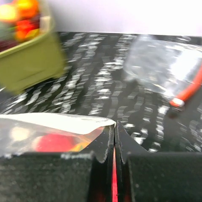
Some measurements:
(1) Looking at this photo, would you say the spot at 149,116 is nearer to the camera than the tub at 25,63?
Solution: yes
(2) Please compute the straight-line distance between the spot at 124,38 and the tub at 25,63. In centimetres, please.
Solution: 38.6 centimetres
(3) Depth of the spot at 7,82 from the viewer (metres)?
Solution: 0.571 metres
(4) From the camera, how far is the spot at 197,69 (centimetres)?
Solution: 47.5 centimetres
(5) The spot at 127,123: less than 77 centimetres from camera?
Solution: yes
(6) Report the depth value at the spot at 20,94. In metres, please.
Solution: 0.626 metres
